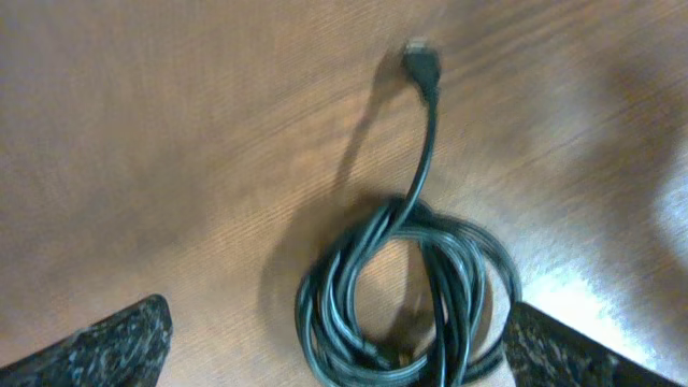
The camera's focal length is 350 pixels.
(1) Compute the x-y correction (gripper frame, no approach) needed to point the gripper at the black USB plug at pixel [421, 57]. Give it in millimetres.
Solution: It's 50mm right and 52mm up.
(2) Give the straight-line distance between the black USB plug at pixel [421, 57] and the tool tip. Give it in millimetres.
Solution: 186mm, roughly.
